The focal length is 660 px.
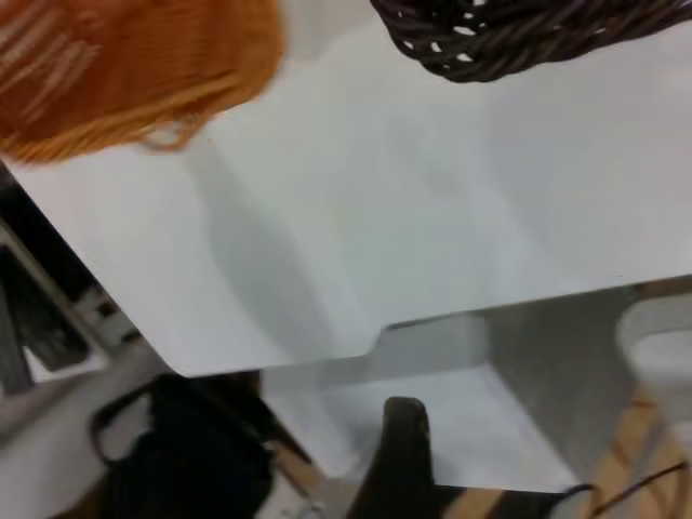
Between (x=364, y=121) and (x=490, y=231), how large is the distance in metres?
0.112

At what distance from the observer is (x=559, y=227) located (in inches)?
15.53

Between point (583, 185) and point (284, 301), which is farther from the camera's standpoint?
point (284, 301)

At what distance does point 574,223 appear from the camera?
38.6cm

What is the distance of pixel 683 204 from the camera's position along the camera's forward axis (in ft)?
1.111

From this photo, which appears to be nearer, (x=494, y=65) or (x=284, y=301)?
(x=494, y=65)

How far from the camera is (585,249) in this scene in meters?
0.392

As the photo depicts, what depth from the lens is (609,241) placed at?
0.379 meters

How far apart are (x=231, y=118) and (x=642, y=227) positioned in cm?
32.2

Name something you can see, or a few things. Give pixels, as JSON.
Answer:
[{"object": "dark bag", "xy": [184, 454]}, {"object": "brown basket", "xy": [119, 75]}]

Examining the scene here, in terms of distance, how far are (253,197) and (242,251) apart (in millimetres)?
81

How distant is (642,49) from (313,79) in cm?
21.7

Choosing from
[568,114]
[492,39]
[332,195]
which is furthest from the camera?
[332,195]

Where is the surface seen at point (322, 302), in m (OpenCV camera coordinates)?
(-0.016, 0.034, 0.607)

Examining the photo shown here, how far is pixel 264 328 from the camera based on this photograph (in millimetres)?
710

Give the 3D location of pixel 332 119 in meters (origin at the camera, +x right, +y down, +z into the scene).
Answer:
(-0.005, -0.103, 0.464)

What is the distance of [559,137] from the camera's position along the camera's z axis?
0.362m

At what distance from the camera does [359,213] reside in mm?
503
